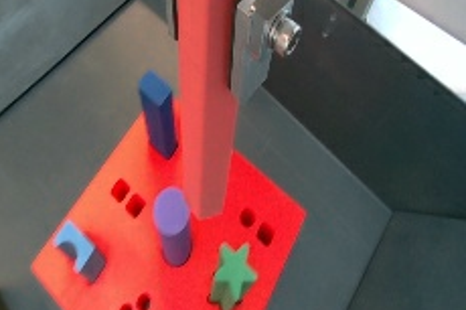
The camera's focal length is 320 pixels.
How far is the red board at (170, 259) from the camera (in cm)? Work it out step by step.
True span ≈ 24.0 cm
Opposite edges: (68, 215), (266, 301)
Apparent span = √((266 − 68)² + (301 − 215)²) = 216 px
Distance = focal length × true span ÷ apparent span = 320 × 24.0 ÷ 216 = 35.6 cm
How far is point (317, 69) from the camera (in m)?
0.426
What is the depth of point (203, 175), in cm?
19.1
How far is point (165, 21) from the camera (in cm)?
56.0
